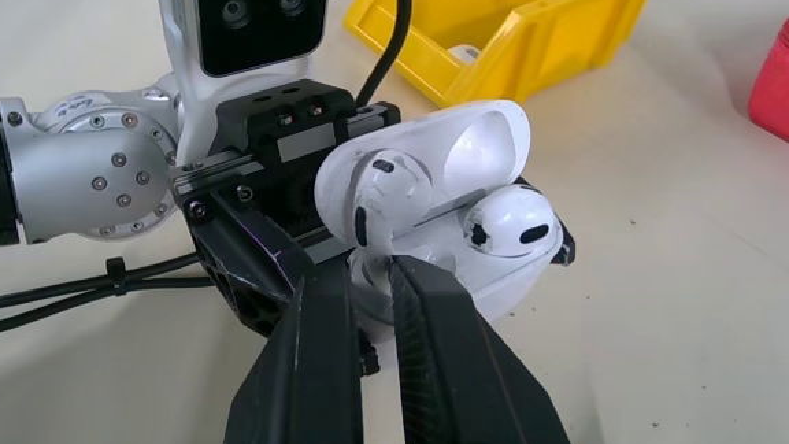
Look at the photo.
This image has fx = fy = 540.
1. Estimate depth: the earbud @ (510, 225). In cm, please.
Close to 12.0 cm.
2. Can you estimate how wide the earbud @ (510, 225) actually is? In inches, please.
roughly 0.8 in
